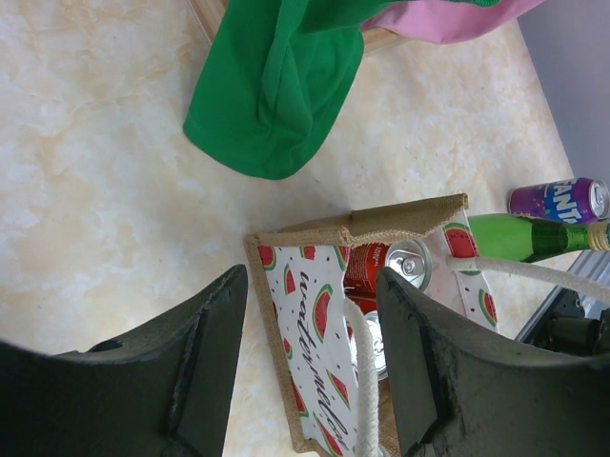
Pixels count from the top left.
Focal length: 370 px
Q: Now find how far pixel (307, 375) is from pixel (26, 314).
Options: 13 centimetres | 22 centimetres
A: 22 centimetres
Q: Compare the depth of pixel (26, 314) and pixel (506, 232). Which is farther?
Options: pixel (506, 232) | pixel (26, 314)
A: pixel (506, 232)
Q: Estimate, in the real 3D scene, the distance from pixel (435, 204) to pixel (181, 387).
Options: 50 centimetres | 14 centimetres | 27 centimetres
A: 27 centimetres
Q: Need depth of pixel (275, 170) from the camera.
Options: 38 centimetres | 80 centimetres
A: 38 centimetres
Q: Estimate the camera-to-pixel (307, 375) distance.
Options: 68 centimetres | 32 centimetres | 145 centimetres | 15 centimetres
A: 32 centimetres
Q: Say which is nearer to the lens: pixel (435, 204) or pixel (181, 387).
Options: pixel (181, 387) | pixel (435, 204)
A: pixel (181, 387)
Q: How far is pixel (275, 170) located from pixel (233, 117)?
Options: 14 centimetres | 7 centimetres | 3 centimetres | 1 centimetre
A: 7 centimetres
